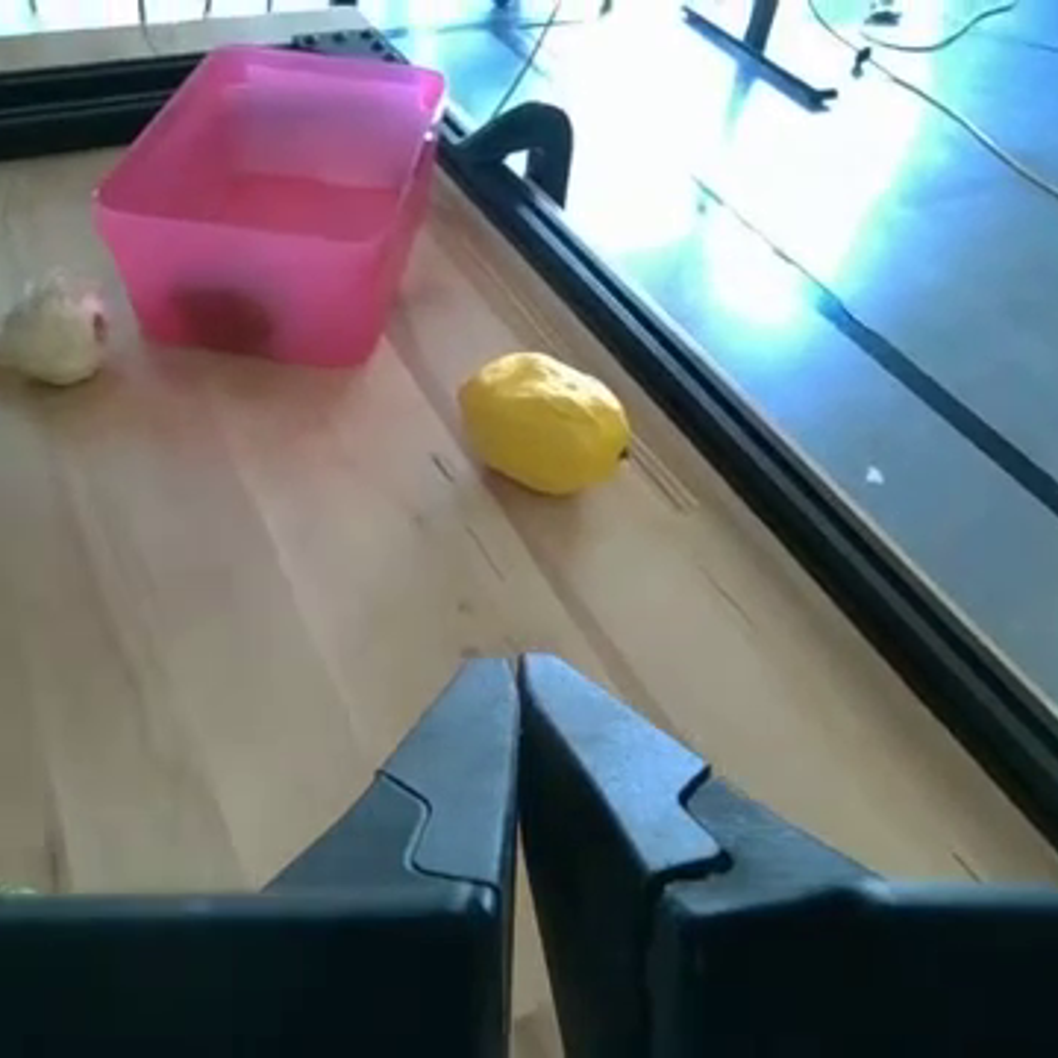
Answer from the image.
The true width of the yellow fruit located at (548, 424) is 4.6 centimetres.
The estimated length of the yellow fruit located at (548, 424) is 6.5 centimetres.
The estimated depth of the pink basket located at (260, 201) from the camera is 51.2 centimetres.
